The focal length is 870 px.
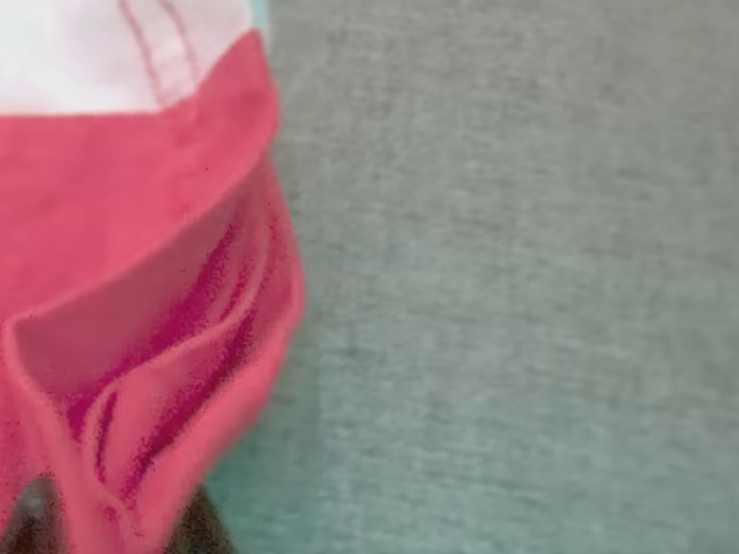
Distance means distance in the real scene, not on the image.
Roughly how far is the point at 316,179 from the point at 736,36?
0.069m

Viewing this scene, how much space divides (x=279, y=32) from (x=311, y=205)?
0.104 ft

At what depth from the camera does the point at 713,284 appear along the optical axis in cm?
13.0

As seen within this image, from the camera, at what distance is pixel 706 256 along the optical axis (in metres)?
0.133

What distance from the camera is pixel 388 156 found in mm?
132

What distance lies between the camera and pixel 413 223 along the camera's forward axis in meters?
0.126

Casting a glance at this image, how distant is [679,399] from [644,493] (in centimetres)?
1.4

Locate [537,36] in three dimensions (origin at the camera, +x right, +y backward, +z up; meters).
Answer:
(0.023, -0.149, 0.035)

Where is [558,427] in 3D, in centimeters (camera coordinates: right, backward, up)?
(2.2, -11.5, -1.9)

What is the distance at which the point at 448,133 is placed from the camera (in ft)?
0.445

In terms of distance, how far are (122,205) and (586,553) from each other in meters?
0.072

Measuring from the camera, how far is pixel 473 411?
0.114m

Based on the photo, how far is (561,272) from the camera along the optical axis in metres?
0.127

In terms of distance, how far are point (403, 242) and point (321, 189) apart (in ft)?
0.043

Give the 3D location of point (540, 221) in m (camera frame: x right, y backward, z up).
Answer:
(0.021, -0.131, 0.007)

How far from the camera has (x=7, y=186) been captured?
0.381 ft

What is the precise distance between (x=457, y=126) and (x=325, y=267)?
0.100 feet

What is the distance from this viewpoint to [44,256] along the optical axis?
11.3 centimetres
